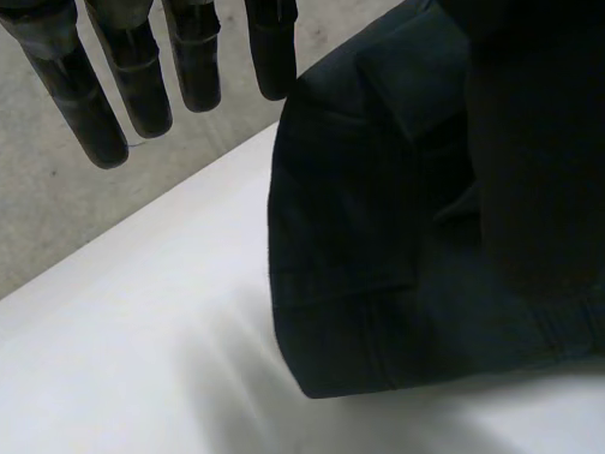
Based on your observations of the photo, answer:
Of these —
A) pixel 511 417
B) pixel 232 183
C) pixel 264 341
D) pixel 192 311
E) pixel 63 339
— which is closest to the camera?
pixel 511 417

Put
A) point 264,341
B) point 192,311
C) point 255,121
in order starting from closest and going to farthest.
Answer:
point 264,341, point 192,311, point 255,121

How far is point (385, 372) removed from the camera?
0.174 m

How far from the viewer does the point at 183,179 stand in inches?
26.49

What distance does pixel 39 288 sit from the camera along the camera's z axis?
0.563 m

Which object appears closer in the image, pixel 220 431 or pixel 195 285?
pixel 220 431

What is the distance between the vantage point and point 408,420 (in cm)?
18.3

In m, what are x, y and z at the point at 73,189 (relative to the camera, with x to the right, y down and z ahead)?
(-0.303, -0.050, 0.612)

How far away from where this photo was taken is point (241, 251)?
1.256 feet

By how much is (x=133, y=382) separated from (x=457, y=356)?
0.211 metres

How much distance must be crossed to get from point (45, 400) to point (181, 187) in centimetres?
36.9

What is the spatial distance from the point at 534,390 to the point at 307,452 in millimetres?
91

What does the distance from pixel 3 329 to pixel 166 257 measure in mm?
219

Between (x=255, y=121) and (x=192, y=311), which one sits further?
(x=255, y=121)

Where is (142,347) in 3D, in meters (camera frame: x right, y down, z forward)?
(-0.113, 0.085, 0.324)

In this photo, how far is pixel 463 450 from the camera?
6.41 inches

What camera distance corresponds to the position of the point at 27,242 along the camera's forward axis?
1.970 ft

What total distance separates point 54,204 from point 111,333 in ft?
1.042

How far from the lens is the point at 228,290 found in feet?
1.110

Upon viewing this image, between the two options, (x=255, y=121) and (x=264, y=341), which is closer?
(x=264, y=341)

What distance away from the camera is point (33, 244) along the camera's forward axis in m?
0.605

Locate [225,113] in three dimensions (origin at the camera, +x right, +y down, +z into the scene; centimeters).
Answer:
(-11.2, -16.2, 68.0)

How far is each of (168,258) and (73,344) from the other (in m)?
0.112
